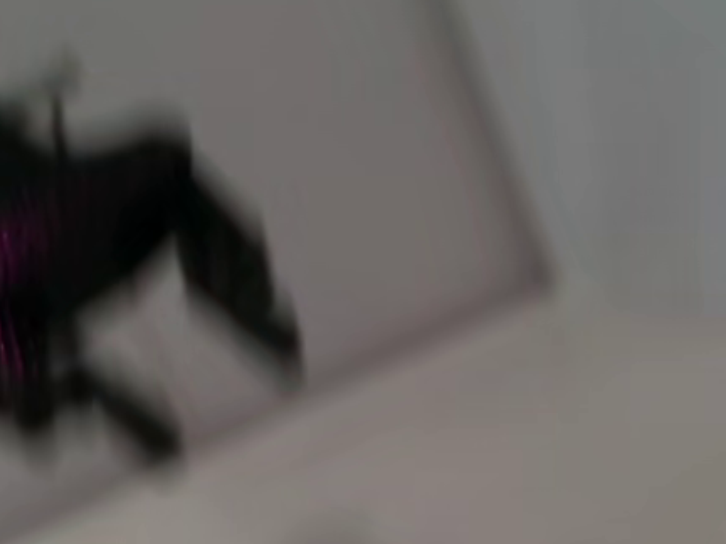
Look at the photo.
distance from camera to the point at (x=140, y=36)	65.1 centimetres
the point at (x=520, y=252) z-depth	75.5 centimetres
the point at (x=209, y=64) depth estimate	66.7 centimetres
